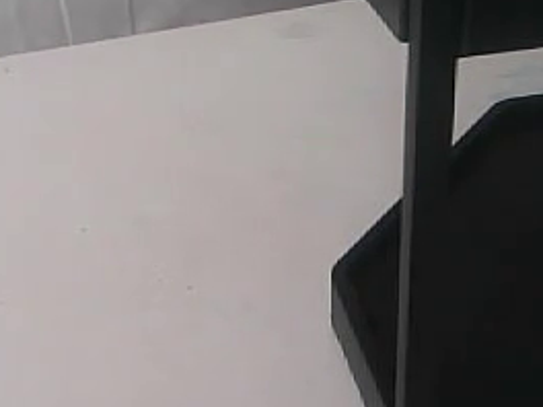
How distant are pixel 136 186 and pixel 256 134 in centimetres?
8.6

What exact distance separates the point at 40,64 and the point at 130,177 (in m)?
0.19

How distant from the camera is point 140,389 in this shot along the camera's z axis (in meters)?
0.41

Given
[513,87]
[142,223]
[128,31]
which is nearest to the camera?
[142,223]

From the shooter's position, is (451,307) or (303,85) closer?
(451,307)

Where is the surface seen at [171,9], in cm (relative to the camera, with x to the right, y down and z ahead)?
(-7.5, -14.6, 76.3)

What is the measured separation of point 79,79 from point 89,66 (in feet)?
0.06

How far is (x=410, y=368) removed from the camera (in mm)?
324

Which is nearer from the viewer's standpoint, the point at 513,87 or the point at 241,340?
the point at 241,340

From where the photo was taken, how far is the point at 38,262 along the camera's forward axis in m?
0.49

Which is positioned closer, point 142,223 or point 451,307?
point 451,307

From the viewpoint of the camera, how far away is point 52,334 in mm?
443

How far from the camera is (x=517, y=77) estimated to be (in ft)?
2.08

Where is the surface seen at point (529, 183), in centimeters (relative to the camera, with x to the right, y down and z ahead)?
(12.3, -0.9, 50.7)

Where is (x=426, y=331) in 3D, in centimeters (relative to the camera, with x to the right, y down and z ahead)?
(4.8, 4.0, 31.9)

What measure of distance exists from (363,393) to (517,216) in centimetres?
13.3

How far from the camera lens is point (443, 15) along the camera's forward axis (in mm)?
290

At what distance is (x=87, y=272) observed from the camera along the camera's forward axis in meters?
0.48

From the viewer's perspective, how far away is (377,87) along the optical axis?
25.58 inches

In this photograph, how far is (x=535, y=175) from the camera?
0.51 m

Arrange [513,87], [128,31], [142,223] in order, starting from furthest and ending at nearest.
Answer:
1. [128,31]
2. [513,87]
3. [142,223]

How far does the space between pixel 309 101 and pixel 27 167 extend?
0.18 m

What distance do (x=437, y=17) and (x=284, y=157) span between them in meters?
0.29
